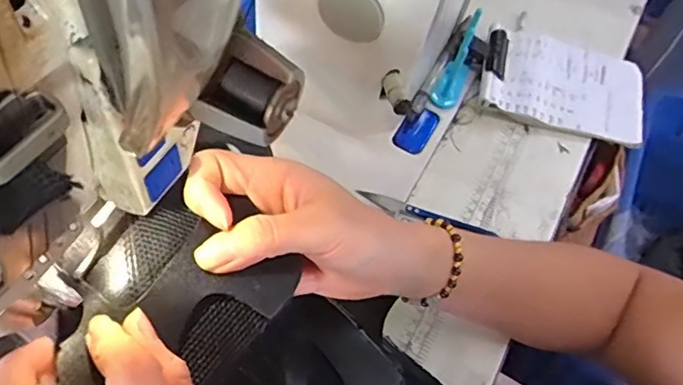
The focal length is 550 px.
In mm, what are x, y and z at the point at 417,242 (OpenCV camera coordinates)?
(39, 26, 292)

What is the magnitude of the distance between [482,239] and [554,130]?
0.715 feet

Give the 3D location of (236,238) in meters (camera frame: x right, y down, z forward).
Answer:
(-0.044, 0.020, 0.231)

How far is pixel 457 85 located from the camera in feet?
1.786

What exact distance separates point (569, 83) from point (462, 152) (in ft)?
0.445

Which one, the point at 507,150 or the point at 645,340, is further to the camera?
the point at 507,150

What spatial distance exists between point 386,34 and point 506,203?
0.182m

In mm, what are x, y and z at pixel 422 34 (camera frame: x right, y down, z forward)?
(59, -116, 412)

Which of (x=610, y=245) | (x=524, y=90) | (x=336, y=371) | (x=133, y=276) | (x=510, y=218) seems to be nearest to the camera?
(x=133, y=276)

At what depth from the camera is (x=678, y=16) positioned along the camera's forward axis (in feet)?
2.664

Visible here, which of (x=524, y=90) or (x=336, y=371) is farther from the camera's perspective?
(x=524, y=90)

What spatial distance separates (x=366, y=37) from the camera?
1.268ft

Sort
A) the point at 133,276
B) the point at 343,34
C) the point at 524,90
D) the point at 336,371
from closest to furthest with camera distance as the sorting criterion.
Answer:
the point at 133,276 → the point at 336,371 → the point at 343,34 → the point at 524,90

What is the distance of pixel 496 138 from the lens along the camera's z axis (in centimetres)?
52.3

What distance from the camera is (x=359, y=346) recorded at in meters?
0.363

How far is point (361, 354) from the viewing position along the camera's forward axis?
36.1cm

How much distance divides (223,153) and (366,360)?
0.588ft

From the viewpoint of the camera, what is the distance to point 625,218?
2.252 ft

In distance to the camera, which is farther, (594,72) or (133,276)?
(594,72)

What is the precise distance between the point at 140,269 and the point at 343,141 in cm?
29.2

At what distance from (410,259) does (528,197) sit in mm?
242

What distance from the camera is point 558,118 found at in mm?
525

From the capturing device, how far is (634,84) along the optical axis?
564 mm
